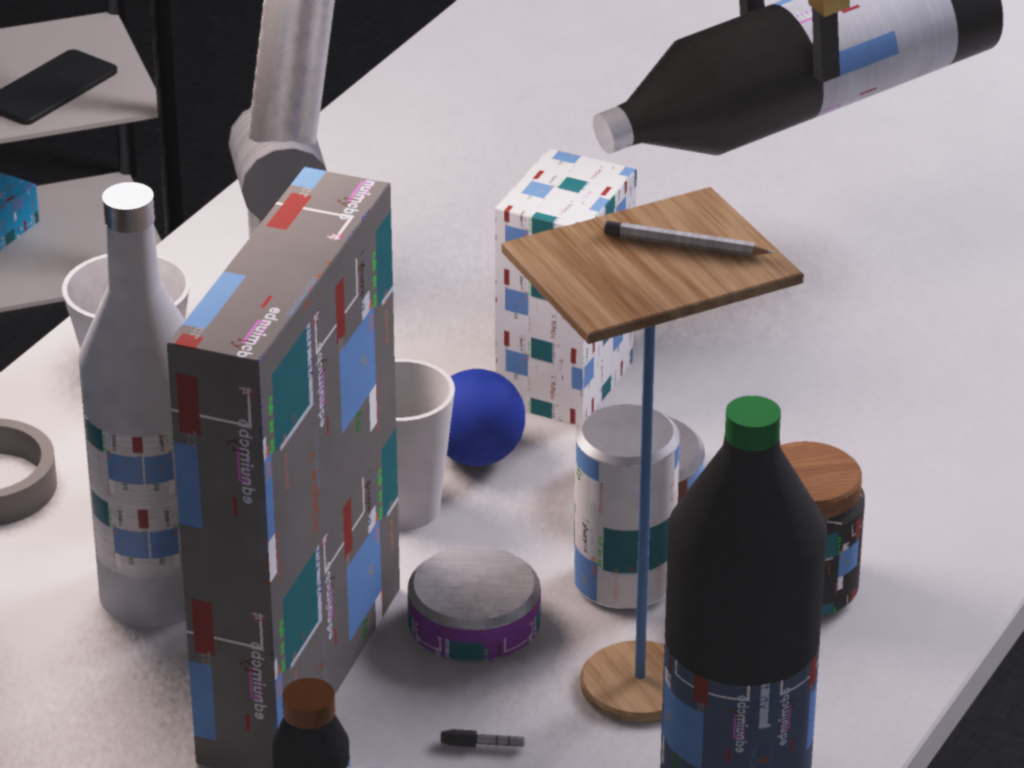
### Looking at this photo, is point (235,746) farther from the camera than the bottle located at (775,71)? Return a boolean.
false

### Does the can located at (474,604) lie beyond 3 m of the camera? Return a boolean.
false

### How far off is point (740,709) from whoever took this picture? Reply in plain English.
By my estimate, point (740,709) is 1.89 m from the camera.

